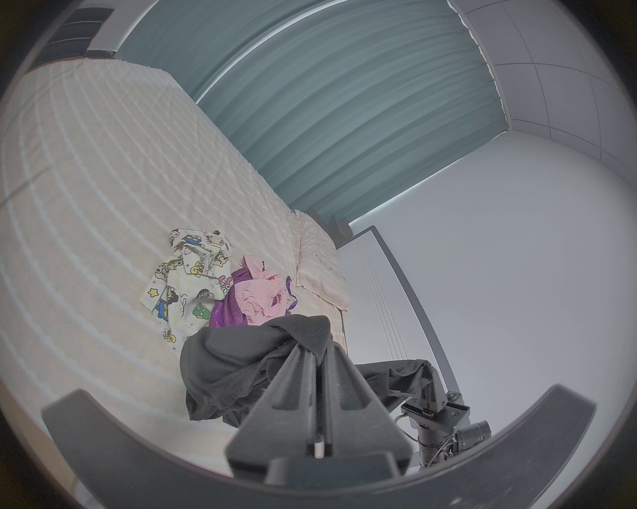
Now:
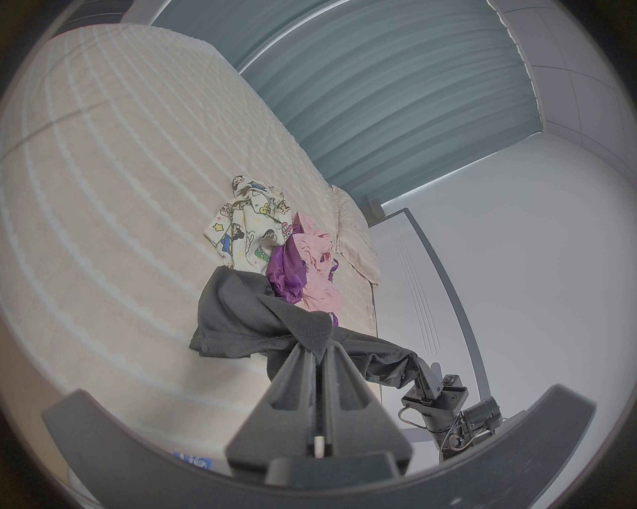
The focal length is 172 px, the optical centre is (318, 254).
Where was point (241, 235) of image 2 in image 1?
[175, 298]
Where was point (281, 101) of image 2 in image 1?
[239, 128]
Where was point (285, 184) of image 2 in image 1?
[234, 223]
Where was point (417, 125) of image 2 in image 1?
[378, 140]
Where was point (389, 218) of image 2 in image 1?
[357, 237]
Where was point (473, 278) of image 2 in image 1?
[443, 296]
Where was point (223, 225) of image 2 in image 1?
[158, 290]
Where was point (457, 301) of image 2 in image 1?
[427, 323]
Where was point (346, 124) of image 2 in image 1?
[306, 146]
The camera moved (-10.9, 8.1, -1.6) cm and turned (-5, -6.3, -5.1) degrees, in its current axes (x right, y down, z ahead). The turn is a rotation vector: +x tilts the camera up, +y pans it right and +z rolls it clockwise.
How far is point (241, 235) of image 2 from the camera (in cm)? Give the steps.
In image 1: (175, 298)
Lens distortion: too large to triangulate
Depth by eye ~ 34.6 cm
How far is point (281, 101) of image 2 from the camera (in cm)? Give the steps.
In image 1: (239, 128)
Lens distortion: too large to triangulate
Depth by eye ~ 111.6 cm
